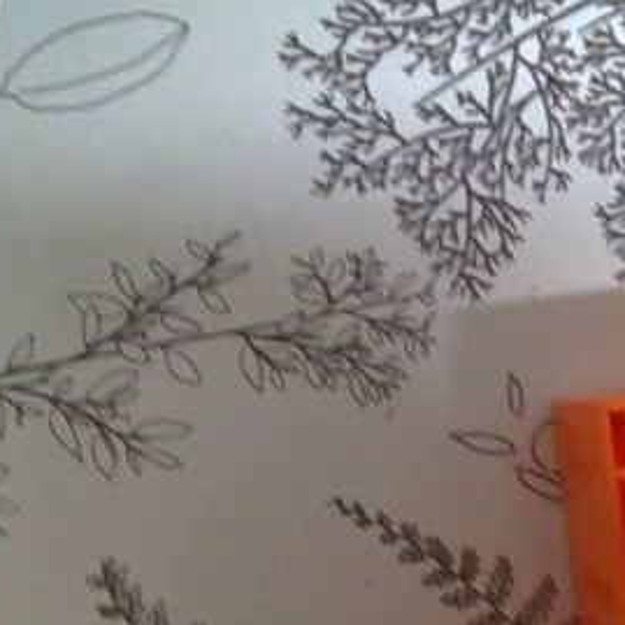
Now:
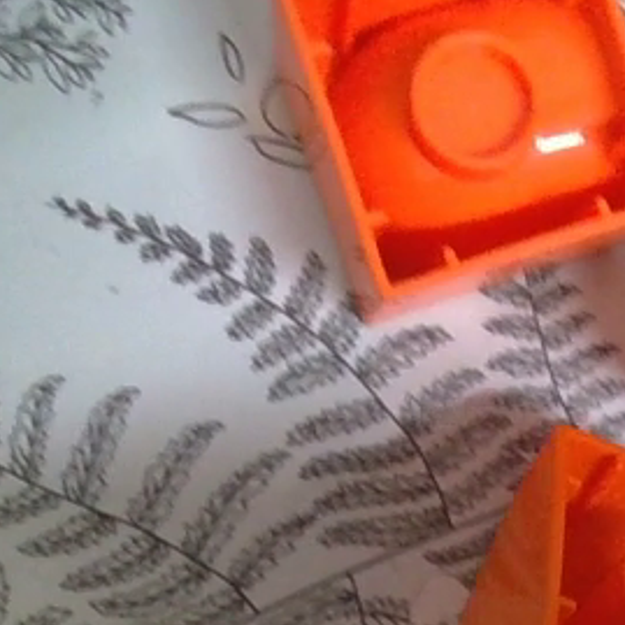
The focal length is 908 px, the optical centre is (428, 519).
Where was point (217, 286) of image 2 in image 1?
[459, 594]
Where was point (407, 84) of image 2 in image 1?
out of view
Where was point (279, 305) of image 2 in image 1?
[510, 617]
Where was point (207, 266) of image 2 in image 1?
[455, 575]
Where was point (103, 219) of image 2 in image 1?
[372, 521]
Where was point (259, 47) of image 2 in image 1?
[541, 390]
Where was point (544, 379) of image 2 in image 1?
out of view
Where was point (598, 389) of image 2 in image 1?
out of view
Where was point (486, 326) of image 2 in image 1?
out of view
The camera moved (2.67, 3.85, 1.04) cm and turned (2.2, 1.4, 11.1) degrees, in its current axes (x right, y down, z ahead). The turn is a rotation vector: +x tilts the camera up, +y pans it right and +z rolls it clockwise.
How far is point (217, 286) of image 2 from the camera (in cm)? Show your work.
In image 1: (459, 594)
Lens distortion: small
Without the rotation = (459, 594) rotated by (-2.2, -1.4, -11.1) degrees = (454, 624)
Disparity in y = 624 − 286 = 338 px
Pixels from centre = 624 − 519 = 105 px
Depth = (focal length × move down − pixels from centre × move ahead) / disparity = (908 × 3.85 − 105 × 1.04) / 338 = (3495.8 − 109.2) / 338 = 3386.6 / 338 = 10.0 cm
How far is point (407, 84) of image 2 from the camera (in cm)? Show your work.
In image 1: out of view, so can't triangulate
Depth ≈ 8.7 cm
